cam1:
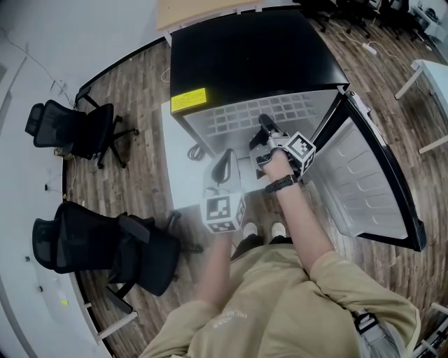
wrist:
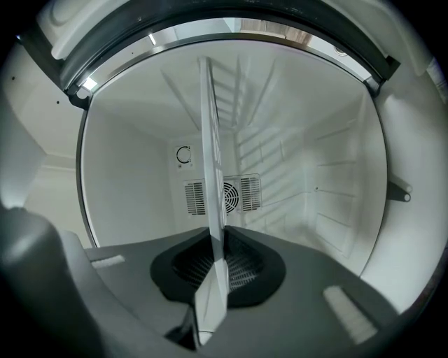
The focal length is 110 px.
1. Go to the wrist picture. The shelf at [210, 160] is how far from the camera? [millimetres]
Around 90mm
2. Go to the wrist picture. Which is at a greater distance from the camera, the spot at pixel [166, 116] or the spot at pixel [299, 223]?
The spot at pixel [299, 223]
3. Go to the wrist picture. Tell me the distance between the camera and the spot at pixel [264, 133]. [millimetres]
Around 251mm
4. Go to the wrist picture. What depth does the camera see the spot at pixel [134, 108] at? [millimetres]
Around 114mm
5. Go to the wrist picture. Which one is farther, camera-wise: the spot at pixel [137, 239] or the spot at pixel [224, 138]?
The spot at pixel [224, 138]
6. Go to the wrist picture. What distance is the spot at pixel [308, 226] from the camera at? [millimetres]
Around 243mm
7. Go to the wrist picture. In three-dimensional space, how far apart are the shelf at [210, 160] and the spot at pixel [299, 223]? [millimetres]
Around 326mm
